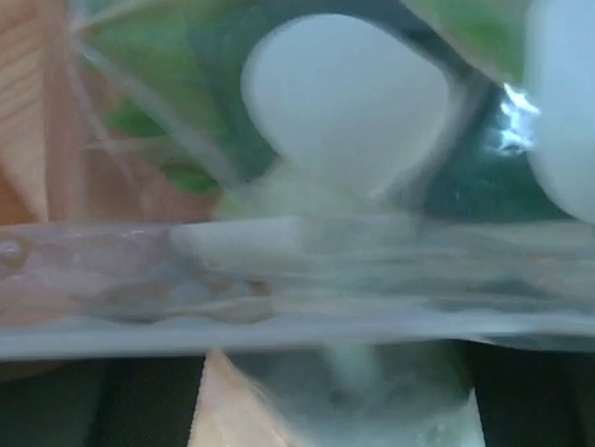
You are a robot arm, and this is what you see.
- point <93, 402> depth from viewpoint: 0.07 m.
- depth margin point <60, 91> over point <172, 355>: 0.05 m.
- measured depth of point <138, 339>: 0.09 m.
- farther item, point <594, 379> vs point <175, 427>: Point <175, 427>.
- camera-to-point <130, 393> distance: 0.08 m.
